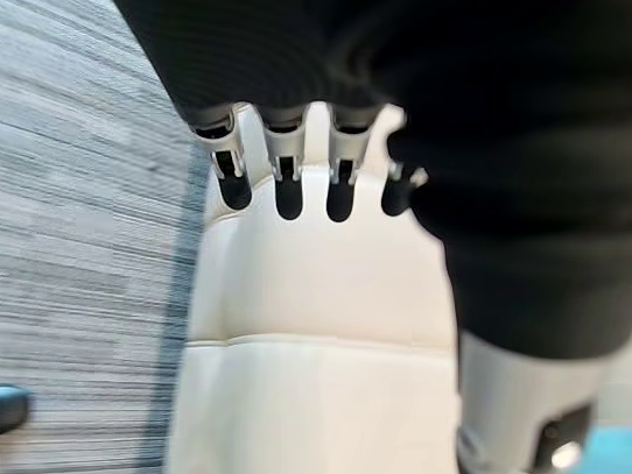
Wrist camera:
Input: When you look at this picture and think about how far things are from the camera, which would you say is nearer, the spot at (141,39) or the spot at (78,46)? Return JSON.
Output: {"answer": "spot at (141,39)"}
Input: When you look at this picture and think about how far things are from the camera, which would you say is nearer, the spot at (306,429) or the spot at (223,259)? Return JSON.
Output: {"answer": "spot at (306,429)"}
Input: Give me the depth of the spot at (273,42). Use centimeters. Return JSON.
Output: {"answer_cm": 7.2}
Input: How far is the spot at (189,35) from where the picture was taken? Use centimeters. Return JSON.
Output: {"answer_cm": 7.3}
